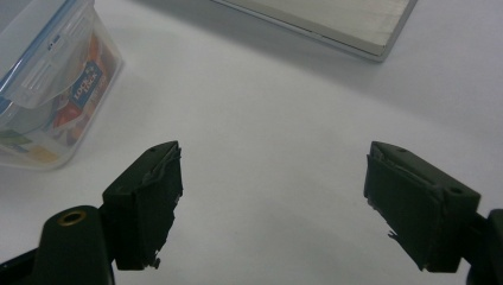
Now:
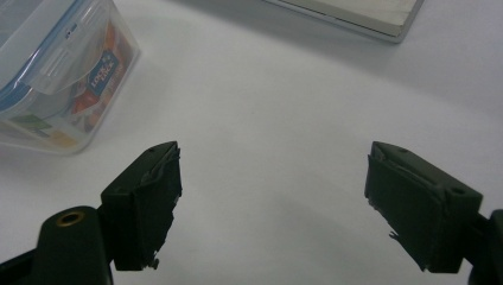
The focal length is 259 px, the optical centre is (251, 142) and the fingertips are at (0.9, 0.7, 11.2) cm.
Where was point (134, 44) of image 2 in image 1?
[117, 55]
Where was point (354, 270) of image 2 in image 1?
[347, 276]
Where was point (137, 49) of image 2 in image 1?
[120, 60]
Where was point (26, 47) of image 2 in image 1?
[6, 59]
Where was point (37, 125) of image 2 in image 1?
[16, 140]
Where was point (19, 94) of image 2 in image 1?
out of view
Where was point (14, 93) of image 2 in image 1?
out of view
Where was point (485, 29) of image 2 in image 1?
[460, 51]
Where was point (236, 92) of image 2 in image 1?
[225, 104]
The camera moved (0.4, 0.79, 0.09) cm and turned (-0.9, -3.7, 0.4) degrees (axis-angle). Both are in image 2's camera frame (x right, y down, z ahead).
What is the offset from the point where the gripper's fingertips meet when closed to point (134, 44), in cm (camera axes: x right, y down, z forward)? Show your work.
Match in image 1: (117, 55)
Lens distortion: small
Without the rotation = (117, 55) rotated by (0.9, 3.7, -0.4) degrees = (136, 54)
Shift in y = 54 − 44 = 10 px
Pixels from centre = 54 − 142 = -88 px
Depth = (focal length × move down − pixels from centre × move ahead) ÷ shift = (259 × 0.79 − (-88) × 0.09) ÷ 10 = (204.61 − (-7.92)) ÷ 10 = 212.53 ÷ 10 = 21.3 cm
Right of the camera = (x − centre x) × depth ÷ focal length = (134 − 251) × 21.3 ÷ 259 = -9.6 cm
Down from the camera = (y − centre y) × depth ÷ focal length = (44 − 142) × 21.3 ÷ 259 = -8.1 cm
From the fingertips = (right, down, depth) − fingertips = (-9.6, -8.1, 21.3) − (0.9, 0.7, 11.2) = (-10.5, -8.8, 10.1) cm
Would the fingertips close on that exact spot? no
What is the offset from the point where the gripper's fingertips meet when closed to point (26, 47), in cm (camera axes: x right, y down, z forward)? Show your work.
Match in image 1: (6, 59)
Lens distortion: small
Without the rotation = (6, 59) rotated by (0.9, 3.7, -0.4) degrees = (34, 61)
Shift in y = 61 − 47 = 14 px
Pixels from centre = 61 − 142 = -81 px
Depth = (focal length × move down − pixels from centre × move ahead) ÷ shift = (259 × 0.79 − (-81) × 0.09) ÷ 14 = (204.61 − (-7.29)) ÷ 14 = 211.9 ÷ 14 = 15.1 cm
Right of the camera ≈ -13.3 cm
Down from the camera ≈ -5.6 cm
From the fingertips = (right, down, depth) − fingertips = (-13.3, -5.6, 15.1) − (0.9, 0.7, 11.2) = (-14.2, -6.3, 3.9) cm
Would the fingertips close on that exact spot? no
